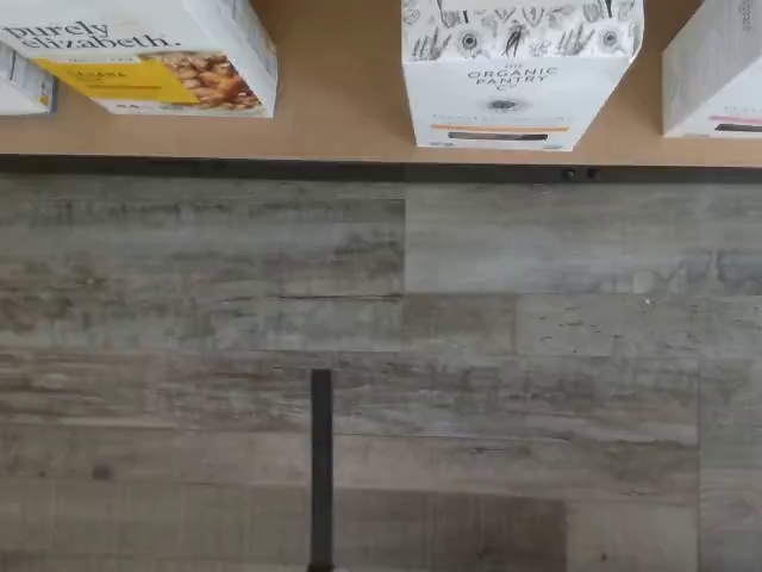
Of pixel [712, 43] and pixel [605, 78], pixel [605, 78] is higher.
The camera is 55.4 cm above the shelf.
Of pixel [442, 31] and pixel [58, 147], pixel [442, 31] is higher.
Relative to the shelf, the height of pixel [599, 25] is 18.7 cm.
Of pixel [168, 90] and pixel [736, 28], pixel [736, 28] is higher.
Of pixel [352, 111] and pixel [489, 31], pixel [352, 111] is lower.
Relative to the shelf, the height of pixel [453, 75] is 16.2 cm.
